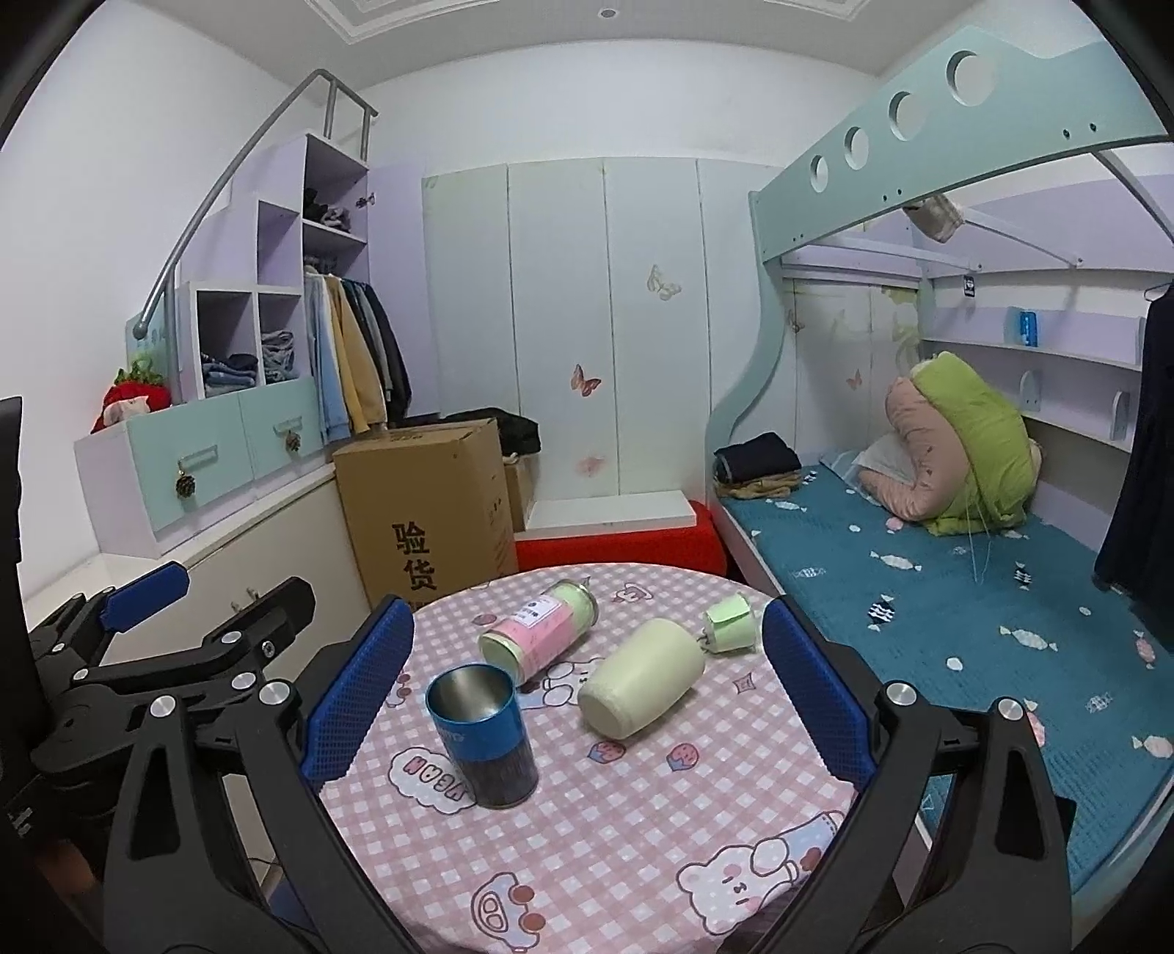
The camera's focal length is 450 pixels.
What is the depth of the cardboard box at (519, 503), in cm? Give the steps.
True span: about 28.3 cm
Edge pixels: (519, 456), (519, 532)
Span in pixels = 532 - 456 = 76 px
Distance from the camera = focal length * true span / span in pixels = 450 * 28.3 / 76 = 167.6 cm
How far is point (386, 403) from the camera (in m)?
1.59
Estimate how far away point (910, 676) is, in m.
0.64
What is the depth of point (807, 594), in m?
0.99
